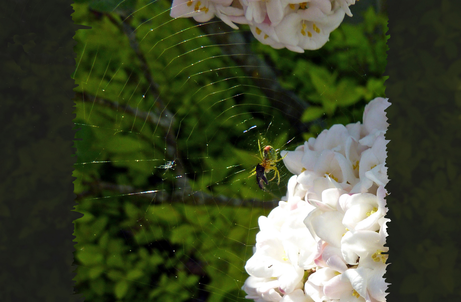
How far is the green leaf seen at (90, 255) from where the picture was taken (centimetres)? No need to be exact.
about 23 centimetres
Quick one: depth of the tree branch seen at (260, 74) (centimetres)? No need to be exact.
about 22 centimetres
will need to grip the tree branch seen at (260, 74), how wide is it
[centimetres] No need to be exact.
about 1 centimetre
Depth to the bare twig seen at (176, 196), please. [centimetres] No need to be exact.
about 23 centimetres
